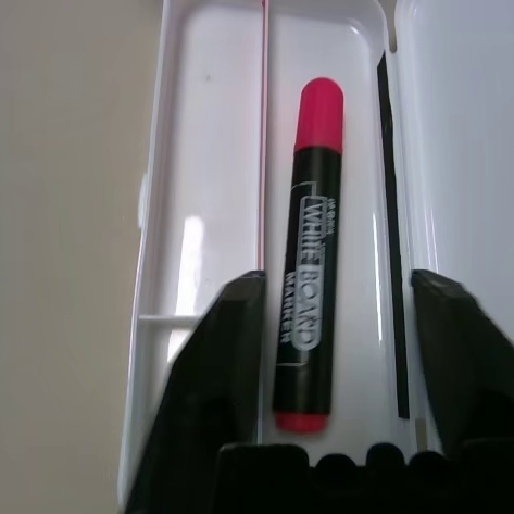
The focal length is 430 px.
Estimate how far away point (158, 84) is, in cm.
15.1
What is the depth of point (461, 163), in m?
0.14
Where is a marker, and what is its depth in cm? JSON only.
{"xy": [306, 323], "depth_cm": 12.9}
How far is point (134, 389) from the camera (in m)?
0.13
